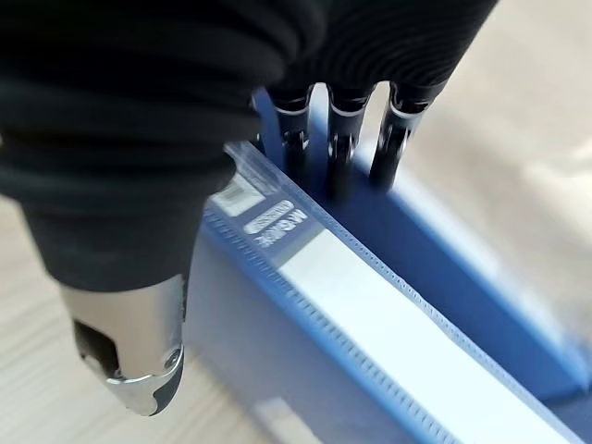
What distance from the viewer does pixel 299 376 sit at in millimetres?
120

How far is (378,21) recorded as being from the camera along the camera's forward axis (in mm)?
59

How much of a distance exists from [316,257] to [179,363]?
0.054m

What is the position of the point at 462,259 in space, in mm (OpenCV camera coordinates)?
(99, 15, 160)

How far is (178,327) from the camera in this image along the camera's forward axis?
0.077 m

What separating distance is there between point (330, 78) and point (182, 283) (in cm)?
6.8

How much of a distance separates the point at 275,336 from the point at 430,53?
0.100 metres

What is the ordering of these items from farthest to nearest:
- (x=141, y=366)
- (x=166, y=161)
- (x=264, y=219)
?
(x=264, y=219) → (x=141, y=366) → (x=166, y=161)

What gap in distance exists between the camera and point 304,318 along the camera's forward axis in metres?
0.095

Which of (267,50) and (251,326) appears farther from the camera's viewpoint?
(251,326)

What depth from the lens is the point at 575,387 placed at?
0.148 metres

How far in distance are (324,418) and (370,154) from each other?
13.3 cm

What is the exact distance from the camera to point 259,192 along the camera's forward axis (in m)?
0.107

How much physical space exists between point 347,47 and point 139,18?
0.046 meters

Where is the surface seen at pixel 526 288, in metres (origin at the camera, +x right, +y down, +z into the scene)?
(0.135, 0.031, 0.160)

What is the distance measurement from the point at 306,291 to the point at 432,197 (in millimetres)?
109

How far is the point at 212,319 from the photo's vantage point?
143mm

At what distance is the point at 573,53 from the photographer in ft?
0.441

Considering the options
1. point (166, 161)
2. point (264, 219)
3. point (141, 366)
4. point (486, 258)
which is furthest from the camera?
point (486, 258)

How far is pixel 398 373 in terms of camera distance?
0.303 ft

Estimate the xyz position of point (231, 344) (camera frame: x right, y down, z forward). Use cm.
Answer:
(-2.7, 5.9, 15.2)

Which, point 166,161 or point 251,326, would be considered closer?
point 166,161

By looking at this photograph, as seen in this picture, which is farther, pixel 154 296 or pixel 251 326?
pixel 251 326
